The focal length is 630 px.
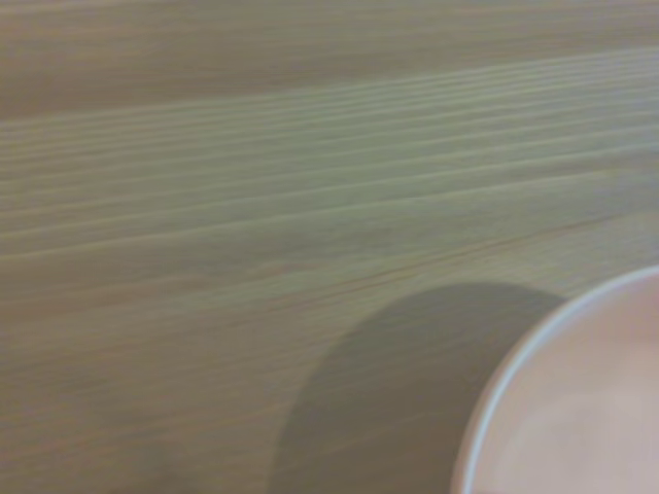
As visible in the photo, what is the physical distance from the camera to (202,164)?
0.191 m

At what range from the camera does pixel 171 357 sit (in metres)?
0.174

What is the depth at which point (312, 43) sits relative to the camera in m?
0.208

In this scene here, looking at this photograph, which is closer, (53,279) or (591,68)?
(53,279)

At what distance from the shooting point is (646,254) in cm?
20.5

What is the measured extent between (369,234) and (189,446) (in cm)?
7.9

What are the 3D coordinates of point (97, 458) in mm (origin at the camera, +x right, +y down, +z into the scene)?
(-59, 54, 165)

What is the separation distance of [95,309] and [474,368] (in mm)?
109

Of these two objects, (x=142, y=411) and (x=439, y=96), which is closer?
(x=142, y=411)

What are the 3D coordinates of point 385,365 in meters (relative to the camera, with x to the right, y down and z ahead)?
(0.017, 0.033, 0.183)

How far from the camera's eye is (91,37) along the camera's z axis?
19.6 centimetres

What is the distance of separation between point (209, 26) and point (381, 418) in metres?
0.133

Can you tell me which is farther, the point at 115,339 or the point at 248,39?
the point at 248,39

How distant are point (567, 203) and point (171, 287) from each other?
0.418 ft

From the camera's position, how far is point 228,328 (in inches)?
7.04

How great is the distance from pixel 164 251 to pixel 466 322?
3.60 inches

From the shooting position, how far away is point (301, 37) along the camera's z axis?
208 mm

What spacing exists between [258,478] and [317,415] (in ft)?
0.074

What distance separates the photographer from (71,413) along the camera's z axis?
16.7cm

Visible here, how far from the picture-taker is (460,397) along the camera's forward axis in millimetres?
183

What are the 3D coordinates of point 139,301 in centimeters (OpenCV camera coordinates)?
(-5.2, 1.4, 17.7)
